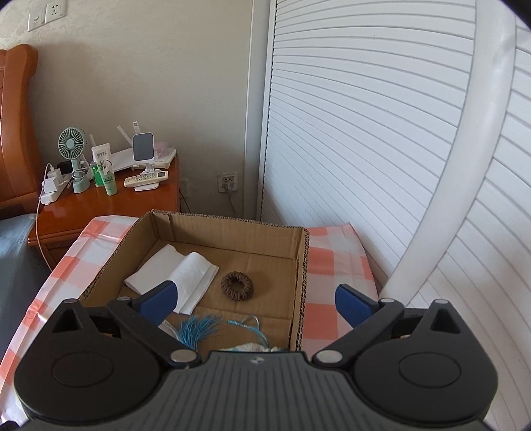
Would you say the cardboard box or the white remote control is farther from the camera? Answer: the white remote control
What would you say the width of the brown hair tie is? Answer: roughly 4.4 cm
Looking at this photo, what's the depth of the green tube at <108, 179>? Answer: roughly 60.1 cm
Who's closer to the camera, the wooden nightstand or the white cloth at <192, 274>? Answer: the white cloth
